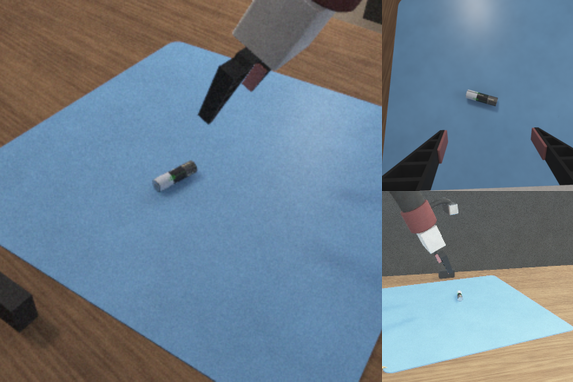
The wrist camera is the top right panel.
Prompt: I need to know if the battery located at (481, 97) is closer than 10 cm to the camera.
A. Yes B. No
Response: B

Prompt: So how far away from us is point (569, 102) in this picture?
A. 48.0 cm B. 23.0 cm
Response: B

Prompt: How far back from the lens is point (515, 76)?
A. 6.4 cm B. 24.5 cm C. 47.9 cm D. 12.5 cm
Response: B

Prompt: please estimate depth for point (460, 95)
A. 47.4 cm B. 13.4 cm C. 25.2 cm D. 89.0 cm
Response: C

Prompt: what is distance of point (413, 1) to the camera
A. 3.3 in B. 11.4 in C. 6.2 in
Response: B

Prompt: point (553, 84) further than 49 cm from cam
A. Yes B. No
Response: B

